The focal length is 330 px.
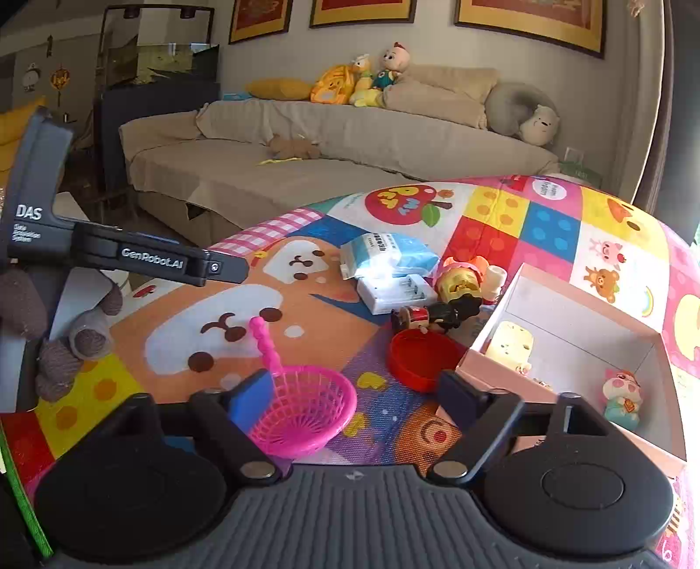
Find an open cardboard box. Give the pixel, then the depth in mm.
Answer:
[569, 315], 311 mm

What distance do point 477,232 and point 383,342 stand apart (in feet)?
0.91

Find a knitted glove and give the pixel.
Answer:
[66,342]

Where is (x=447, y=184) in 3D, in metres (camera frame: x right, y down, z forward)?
(0.169, -0.204, 0.550)

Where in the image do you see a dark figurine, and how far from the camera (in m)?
(429,315), 0.298 m

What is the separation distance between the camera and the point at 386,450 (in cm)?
20.1

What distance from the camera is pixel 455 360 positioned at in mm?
274

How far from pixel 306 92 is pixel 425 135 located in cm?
84.2

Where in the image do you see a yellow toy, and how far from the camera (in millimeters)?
(510, 344), 266 millimeters

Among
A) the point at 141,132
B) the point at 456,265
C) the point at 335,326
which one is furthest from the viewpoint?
the point at 141,132

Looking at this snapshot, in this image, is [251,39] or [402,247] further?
[251,39]

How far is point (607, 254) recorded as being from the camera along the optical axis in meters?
0.41

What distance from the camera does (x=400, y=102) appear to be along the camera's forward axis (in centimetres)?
120.9

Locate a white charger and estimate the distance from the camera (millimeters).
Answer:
(394, 291), 348 millimeters

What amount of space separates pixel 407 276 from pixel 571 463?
0.33 m

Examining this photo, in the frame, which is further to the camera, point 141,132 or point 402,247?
point 141,132

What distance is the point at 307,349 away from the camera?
27.7cm

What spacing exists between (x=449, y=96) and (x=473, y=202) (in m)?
0.93

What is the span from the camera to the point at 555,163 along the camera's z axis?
36.58 inches

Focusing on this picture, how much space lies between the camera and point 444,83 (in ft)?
3.75

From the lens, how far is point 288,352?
0.27 metres

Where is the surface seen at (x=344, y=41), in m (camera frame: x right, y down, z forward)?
(-0.058, -1.414, 1.401)

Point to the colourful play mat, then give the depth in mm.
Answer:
[306,320], 309 mm
